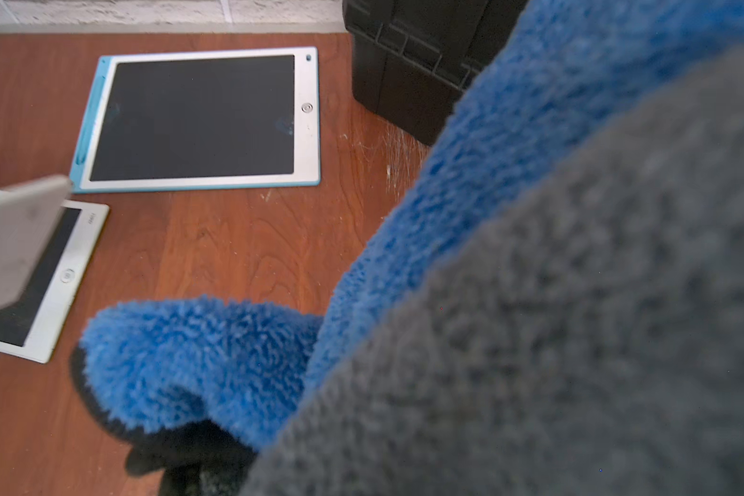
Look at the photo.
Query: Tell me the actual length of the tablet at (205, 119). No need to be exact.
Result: 276 mm
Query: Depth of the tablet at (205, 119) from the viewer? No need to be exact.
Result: 375 mm
